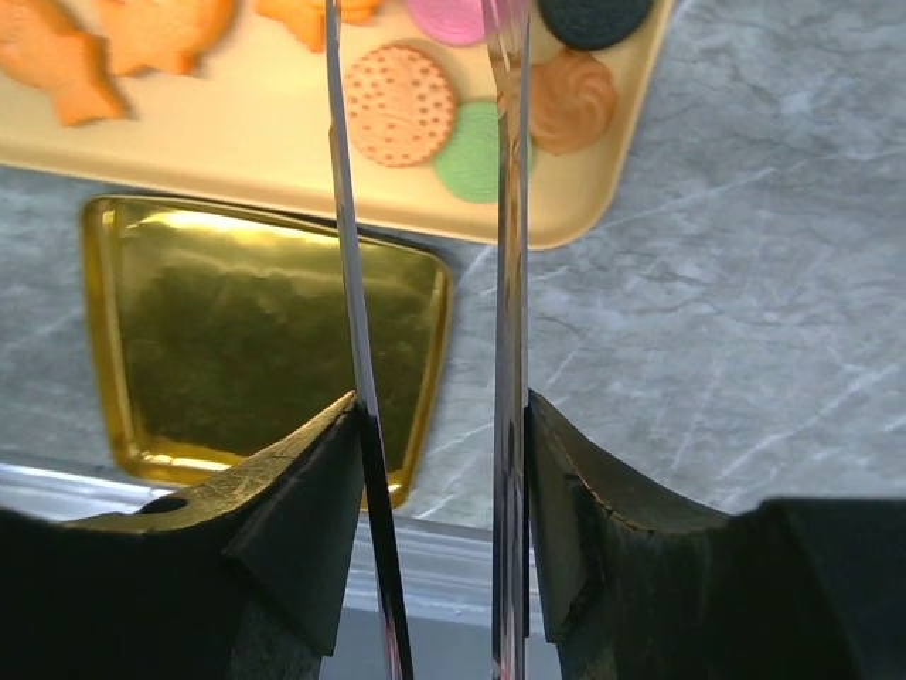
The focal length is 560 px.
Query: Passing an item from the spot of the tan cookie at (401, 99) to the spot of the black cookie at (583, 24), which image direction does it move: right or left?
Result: right
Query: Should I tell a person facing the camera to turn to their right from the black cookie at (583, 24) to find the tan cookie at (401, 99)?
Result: yes
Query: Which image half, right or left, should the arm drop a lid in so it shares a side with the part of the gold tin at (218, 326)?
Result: left
